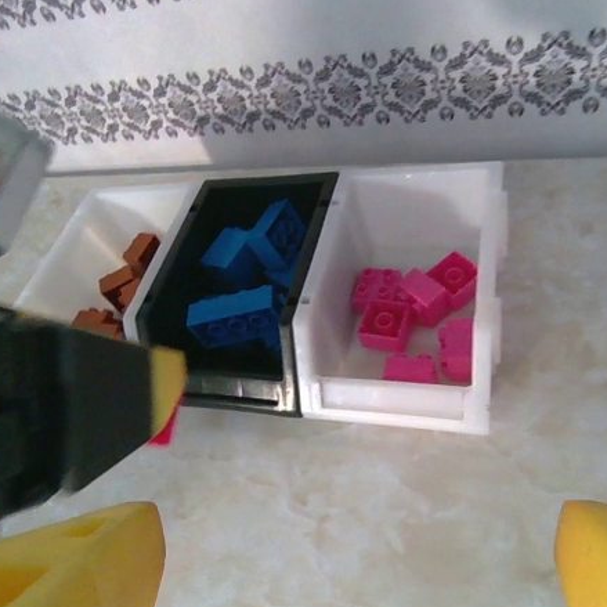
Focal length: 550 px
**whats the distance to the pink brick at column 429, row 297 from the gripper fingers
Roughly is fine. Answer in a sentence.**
The Euclidean distance from the gripper fingertips to the pink brick at column 429, row 297 is 0.30 metres.

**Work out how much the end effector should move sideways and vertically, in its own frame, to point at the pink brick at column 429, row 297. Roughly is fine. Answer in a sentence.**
The in-plane displacement from the gripper axis to the pink brick at column 429, row 297 amounts to 0.05 metres right and 0.08 metres down.

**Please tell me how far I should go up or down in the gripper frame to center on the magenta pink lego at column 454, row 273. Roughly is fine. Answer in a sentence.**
For the arm to point straight at the magenta pink lego at column 454, row 273, its up/down shift in the gripper's own frame is 0.07 metres down.

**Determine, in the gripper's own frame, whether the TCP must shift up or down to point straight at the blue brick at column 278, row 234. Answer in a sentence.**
To aim directly at the blue brick at column 278, row 234, the end effector must shift, in its own frame, down.

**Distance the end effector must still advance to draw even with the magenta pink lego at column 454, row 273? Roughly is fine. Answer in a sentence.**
To be level with the magenta pink lego at column 454, row 273, the gripper must still advance 0.31 metres.

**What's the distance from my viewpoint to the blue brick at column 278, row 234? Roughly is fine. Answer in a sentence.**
The depth at the blue brick at column 278, row 234 is 0.42 metres.

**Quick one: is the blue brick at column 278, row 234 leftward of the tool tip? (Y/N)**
Y

